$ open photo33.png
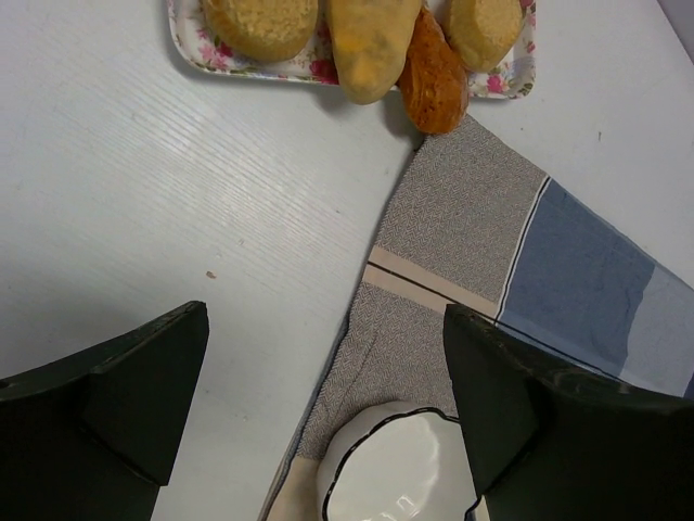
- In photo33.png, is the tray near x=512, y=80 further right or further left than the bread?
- right
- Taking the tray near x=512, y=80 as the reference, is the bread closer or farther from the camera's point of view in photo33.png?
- closer
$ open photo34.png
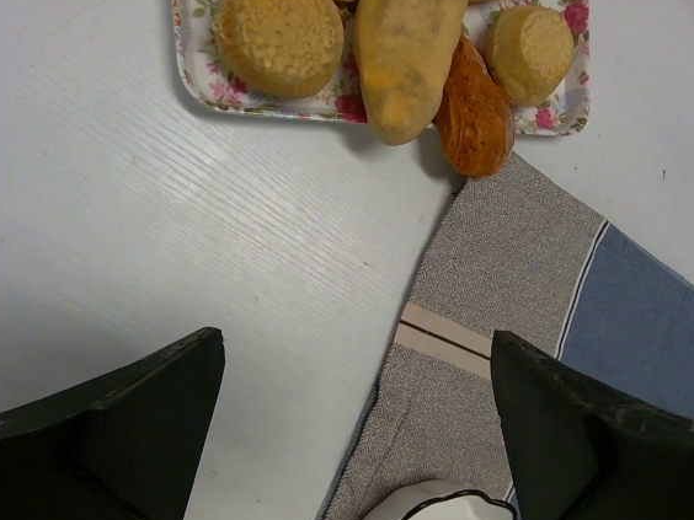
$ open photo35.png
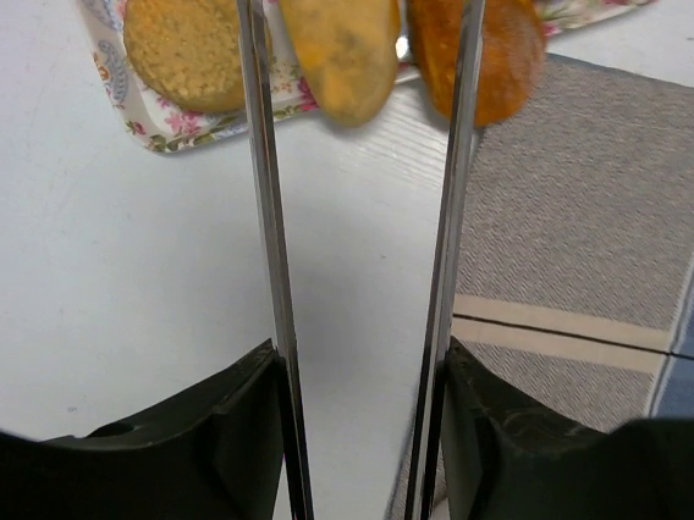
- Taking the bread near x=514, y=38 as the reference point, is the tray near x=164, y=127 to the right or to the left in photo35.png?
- left
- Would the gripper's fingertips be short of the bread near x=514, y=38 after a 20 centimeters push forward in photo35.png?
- no
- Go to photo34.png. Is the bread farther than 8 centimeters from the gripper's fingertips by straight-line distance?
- yes
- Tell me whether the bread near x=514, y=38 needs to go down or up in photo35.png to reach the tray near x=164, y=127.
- down
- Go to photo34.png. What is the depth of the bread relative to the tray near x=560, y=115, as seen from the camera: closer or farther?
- closer
